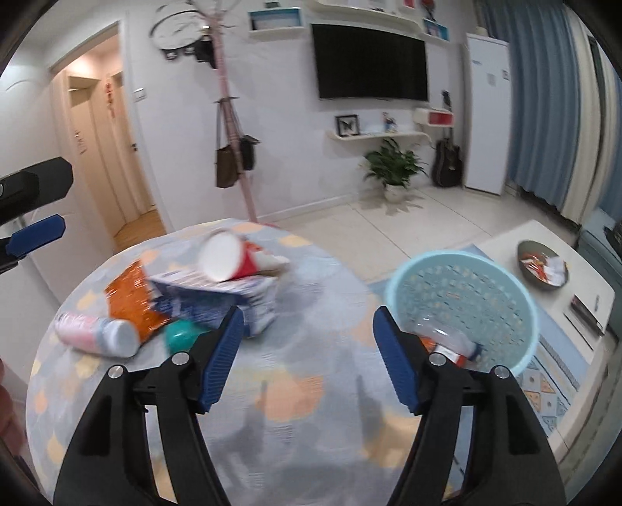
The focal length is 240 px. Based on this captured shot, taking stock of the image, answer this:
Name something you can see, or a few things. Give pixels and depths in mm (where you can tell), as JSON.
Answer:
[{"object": "blue-and-white carton", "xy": [218, 300], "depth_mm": 183}, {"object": "white coffee table", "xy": [510, 250], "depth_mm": 729}, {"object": "patterned cloth", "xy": [296, 393], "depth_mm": 165}, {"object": "orange wrapper", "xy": [132, 300], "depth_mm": 225}, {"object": "red-and-white paper cup", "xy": [229, 259], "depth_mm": 206}, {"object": "pink-and-white bottle", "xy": [95, 335]}]

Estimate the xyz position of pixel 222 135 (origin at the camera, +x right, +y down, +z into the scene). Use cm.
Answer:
(-54.1, -72.5, 127.6)

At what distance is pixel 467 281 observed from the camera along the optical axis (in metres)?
0.396

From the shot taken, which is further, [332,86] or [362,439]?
[332,86]

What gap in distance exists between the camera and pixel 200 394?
0.058 metres

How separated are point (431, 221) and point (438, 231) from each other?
14.5 cm

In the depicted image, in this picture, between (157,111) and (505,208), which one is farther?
(505,208)

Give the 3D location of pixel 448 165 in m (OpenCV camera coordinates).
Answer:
(1.433, -0.915, 2.074)

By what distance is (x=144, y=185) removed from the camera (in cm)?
268.3

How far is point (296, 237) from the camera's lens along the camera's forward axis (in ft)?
1.084

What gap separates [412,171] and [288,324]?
1.899 m

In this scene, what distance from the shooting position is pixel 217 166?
1.287 metres

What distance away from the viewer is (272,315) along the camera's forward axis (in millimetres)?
219

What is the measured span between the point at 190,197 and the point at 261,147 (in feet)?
2.122

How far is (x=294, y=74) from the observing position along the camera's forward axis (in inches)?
52.96

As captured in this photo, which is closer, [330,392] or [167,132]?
[330,392]

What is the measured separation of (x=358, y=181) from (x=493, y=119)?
5.201 ft

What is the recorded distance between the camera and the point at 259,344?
0.206m
